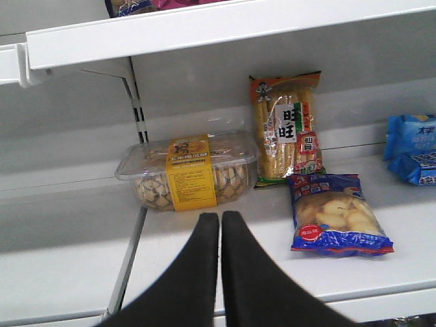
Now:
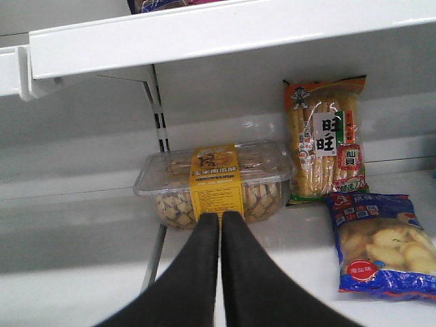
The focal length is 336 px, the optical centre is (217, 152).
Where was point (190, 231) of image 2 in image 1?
[168, 212]
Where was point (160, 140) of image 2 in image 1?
[139, 132]
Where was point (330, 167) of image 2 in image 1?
[291, 153]
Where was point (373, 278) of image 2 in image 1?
[319, 237]
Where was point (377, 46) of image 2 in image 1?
[329, 45]
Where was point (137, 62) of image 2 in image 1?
[114, 55]
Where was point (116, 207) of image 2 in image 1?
[99, 195]
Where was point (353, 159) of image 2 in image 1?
[311, 144]
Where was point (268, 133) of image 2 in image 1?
[237, 125]
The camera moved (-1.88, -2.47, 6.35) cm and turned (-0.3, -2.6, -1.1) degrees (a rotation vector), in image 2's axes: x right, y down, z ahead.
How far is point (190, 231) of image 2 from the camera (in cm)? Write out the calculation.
Match in image 1: (168, 212)
Lens distortion: small
With the camera's turn undone = (168, 212) rotated by (0.3, 2.6, 1.1) degrees = (182, 209)
Disparity in y = 209 - 231 = -22 px
Pixels from centre = 209 - 152 = 57 px
Depth = (focal length × move down - pixels from centre × move ahead) / disparity = (336 × (-2.47) - 57 × 6.35) / (-22) = (-829.92 - 361.95) / (-22) = -1191.87 / (-22) = 54.2 cm
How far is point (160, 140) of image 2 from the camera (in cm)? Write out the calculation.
Match in image 1: (139, 132)
Lens distortion: small
With the camera's turn undone = (139, 132) rotated by (0.3, 2.6, 1.1) degrees = (155, 129)
Disparity in y = 129 - 140 = -11 px
Pixels from centre = 129 - 152 = -23 px
Depth = (focal length × move down - pixels from centre × move ahead) / disparity = (336 × (-2.47) - (-23) × 6.35) / (-11) = (-829.92 - (-146.05)) / (-11) = -683.87 / (-11) = 62.2 cm
